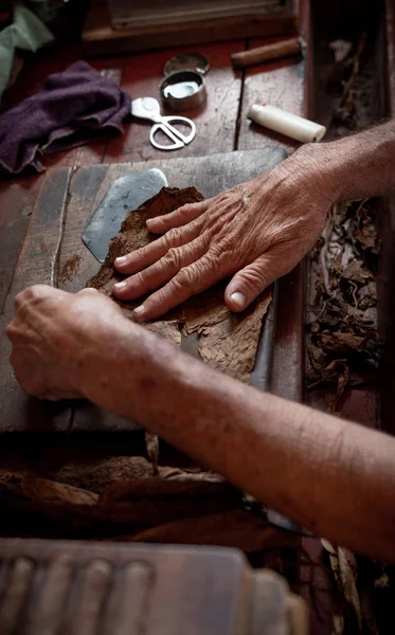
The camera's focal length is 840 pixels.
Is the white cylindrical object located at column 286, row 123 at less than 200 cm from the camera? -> Yes.
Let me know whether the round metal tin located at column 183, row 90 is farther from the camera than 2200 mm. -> No.
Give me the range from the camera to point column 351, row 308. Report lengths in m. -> 0.804
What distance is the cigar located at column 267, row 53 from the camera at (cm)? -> 91.4
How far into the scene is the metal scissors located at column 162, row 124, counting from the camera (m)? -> 0.876
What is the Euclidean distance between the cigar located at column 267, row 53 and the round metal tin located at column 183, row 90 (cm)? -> 10.4
